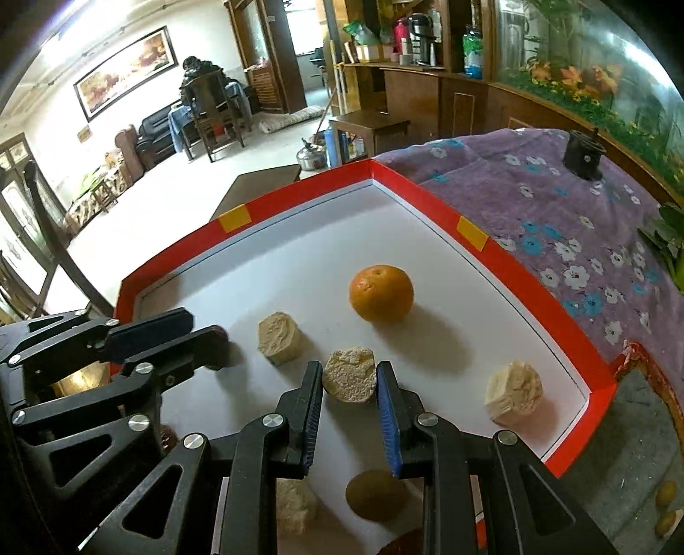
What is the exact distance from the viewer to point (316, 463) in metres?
0.108

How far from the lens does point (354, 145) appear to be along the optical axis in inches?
61.76

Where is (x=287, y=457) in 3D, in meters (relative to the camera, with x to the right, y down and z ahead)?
(-0.017, 0.046, 0.067)

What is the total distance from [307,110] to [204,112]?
4.337ft

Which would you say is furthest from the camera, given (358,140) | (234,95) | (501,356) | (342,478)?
(234,95)

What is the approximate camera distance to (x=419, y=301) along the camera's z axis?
0.153m

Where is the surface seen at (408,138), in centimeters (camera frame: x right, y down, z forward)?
(32.0, -84.1, 111.9)

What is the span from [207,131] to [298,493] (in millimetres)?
3197

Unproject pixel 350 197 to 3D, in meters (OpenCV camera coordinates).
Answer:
(0.005, -0.095, 0.222)

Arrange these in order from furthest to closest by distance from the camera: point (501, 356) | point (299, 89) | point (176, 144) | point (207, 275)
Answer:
point (299, 89) > point (176, 144) > point (207, 275) > point (501, 356)

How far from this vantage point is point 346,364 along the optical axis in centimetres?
11.7

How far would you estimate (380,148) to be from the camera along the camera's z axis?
3.525ft

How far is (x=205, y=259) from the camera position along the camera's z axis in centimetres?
20.4

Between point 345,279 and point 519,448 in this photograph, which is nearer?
point 519,448

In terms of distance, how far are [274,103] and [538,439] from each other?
4.106 m

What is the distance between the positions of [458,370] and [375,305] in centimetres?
5.6

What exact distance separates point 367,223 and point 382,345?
104mm

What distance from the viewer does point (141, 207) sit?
200.9cm

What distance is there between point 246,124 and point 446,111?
2.658 meters

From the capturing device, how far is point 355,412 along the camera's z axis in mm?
121

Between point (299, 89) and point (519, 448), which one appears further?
point (299, 89)

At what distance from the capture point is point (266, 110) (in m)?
3.062

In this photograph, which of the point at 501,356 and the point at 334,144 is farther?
the point at 334,144
